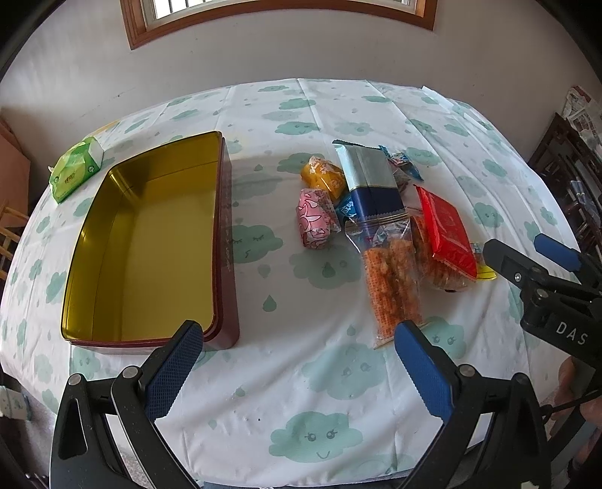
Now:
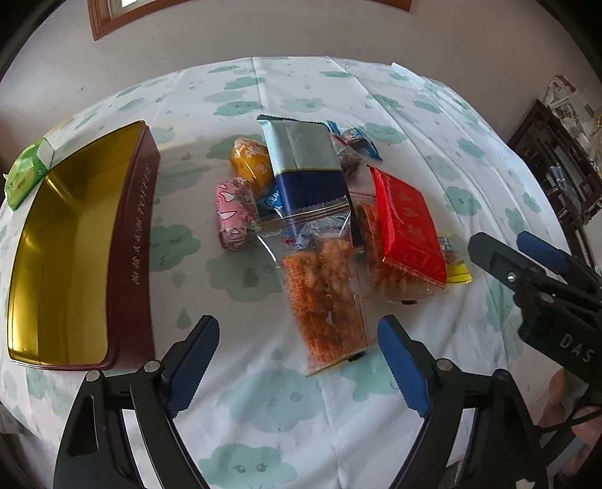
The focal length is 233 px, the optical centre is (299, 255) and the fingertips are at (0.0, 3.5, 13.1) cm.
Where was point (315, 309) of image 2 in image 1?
[387, 290]
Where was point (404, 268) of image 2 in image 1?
[447, 263]
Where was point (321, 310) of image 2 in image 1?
[391, 292]
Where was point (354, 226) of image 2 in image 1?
[412, 230]
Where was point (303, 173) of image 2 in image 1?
[372, 189]
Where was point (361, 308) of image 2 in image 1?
[418, 292]
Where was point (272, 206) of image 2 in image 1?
[347, 214]
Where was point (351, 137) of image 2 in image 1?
[400, 160]
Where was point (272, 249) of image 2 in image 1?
[357, 244]
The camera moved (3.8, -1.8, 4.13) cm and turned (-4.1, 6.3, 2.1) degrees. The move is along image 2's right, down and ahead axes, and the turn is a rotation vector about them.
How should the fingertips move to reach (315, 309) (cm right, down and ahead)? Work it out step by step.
Same point in image 1: (387, 290)
Lens distortion: too large to triangulate
Estimated depth ≈ 12.6 cm
Right of the camera = (x - centre x) * depth / focal length = (315 - 299) * 12.6 / 233 = 0.9 cm
Down from the camera = (y - centre y) * depth / focal length = (309 - 255) * 12.6 / 233 = 2.9 cm
Offset = (right, down, depth) - fingertips = (0.9, 2.9, 12.6) - (0.0, 3.5, 13.1) = (0.9, -0.6, -0.5) cm
Between the fingers? yes
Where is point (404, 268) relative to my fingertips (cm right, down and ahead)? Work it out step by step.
Same point in image 1: (447, 263)
Lens distortion: noticeable, but triangulation still works here
With the camera's turn undone = (447, 263) rotated by (4.1, -6.3, -2.1) degrees = (413, 242)
Disparity in y = 242 - 268 = -26 px
Pixels from centre = 242 - 255 = -13 px
Depth = (focal length * move down - pixels from centre * move ahead) / disparity = (233 * (-1.8) - (-13) * 4.13) / (-26) = (-419.4 - (-53.69)) / (-26) = -365.71 / (-26) = 14.1 cm
Right of the camera ≈ 6.8 cm
Down from the camera ≈ 0.8 cm
Offset = (right, down, depth) - fingertips = (6.8, 0.8, 14.1) - (0.0, 3.5, 13.1) = (6.8, -2.7, 1.0) cm
Between the fingers? no
